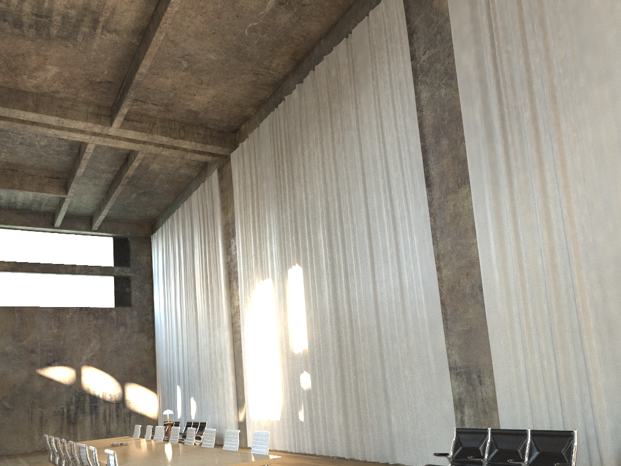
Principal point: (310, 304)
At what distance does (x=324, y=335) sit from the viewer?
1158 centimetres

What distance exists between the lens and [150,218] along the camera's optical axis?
75.9ft

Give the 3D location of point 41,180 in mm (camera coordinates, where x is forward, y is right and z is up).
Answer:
(18175, -9172, 4247)

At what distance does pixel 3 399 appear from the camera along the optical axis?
65.5 feet

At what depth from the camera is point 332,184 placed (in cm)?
1143

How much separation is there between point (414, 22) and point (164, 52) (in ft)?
19.2

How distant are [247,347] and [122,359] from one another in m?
9.87

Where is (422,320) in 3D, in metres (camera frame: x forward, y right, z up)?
(9.04, 1.90, -0.25)

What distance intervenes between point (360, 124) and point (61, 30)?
6.62 m

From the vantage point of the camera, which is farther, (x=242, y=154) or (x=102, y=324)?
(x=102, y=324)

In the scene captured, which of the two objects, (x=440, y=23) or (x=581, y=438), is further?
(x=440, y=23)

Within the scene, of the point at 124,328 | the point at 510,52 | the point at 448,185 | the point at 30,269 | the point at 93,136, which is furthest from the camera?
the point at 124,328

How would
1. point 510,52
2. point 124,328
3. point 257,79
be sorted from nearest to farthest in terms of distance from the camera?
point 510,52, point 257,79, point 124,328

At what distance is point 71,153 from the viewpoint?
1662cm

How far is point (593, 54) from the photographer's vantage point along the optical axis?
21.5ft

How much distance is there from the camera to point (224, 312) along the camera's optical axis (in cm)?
1635

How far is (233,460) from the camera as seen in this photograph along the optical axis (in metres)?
6.33

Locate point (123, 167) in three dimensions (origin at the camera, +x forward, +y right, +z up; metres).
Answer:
(17.52, -6.15, 4.53)

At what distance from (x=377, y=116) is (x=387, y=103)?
0.33 metres

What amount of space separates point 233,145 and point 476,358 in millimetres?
10847

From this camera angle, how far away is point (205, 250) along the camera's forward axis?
17.8 metres

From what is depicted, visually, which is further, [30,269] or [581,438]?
[30,269]

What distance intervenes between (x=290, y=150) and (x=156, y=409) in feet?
46.6
